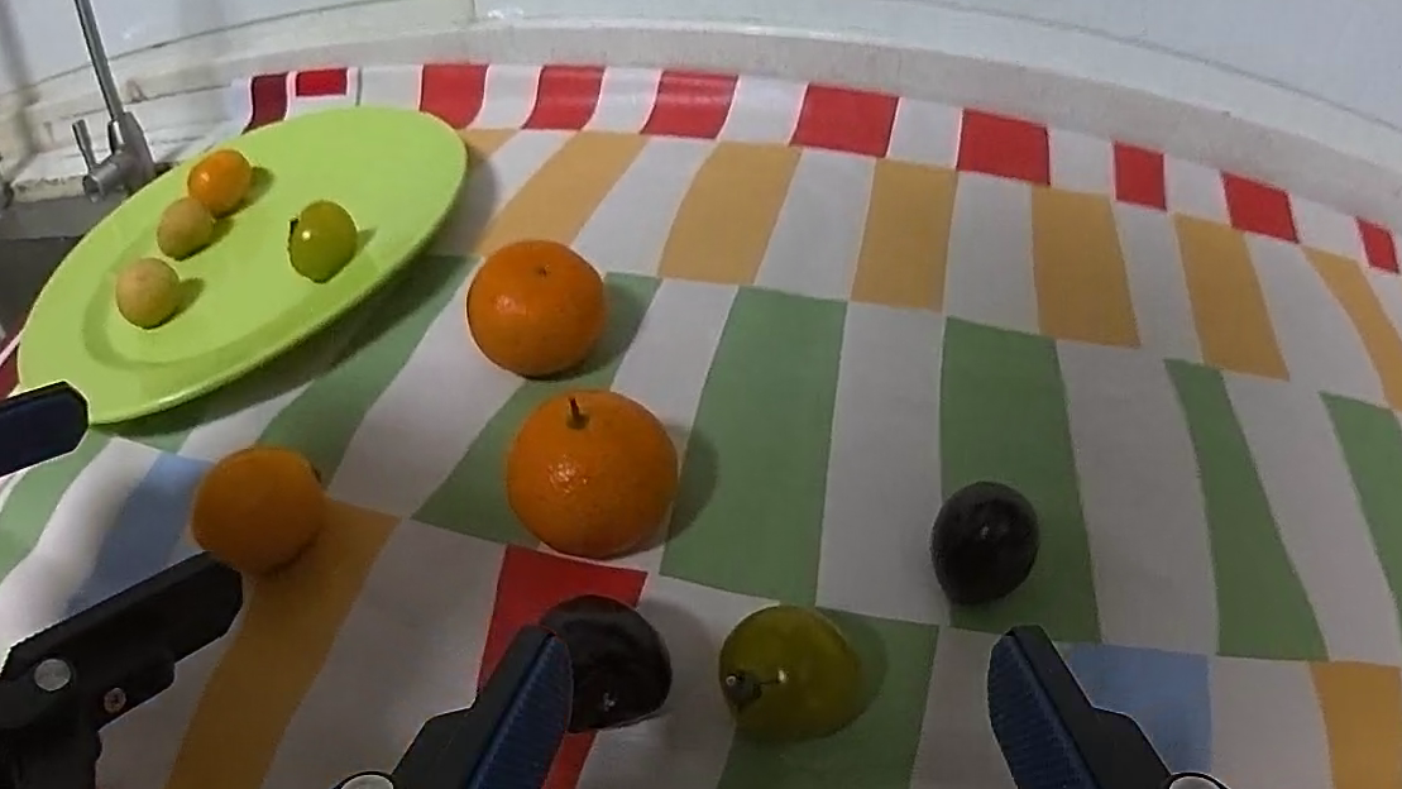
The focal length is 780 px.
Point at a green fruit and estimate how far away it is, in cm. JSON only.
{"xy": [792, 673], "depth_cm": 14.1}
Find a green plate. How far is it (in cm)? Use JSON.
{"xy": [391, 192], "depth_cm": 28.4}
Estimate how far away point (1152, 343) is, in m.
0.249
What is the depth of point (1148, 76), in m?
0.318
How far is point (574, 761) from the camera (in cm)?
14.7
